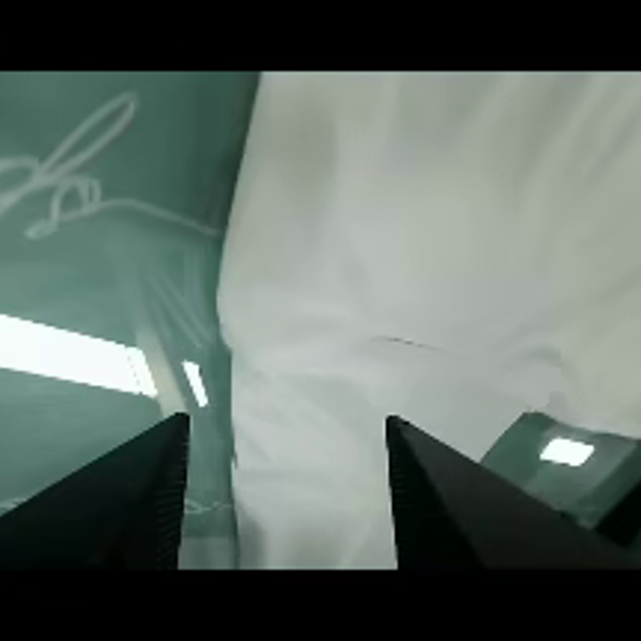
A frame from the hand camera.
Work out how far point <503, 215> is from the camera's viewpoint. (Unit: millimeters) 304
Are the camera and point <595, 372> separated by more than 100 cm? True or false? False
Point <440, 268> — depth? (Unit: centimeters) 30
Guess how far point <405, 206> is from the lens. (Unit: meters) 0.26
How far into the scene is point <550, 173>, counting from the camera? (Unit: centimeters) 31
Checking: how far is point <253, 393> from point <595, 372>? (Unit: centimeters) 29
